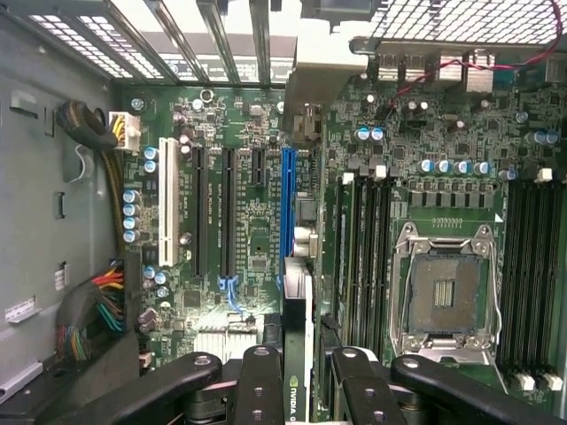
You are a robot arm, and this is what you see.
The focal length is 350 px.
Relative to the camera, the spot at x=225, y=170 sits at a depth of 242 millimetres.
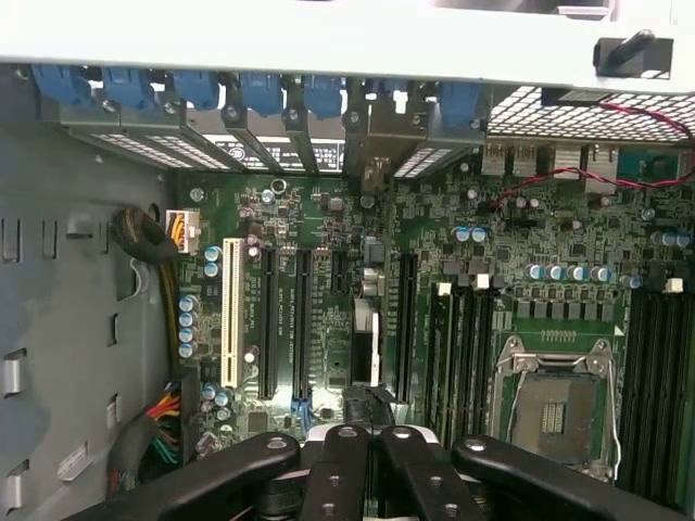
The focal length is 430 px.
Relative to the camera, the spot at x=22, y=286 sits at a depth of 139 millimetres.
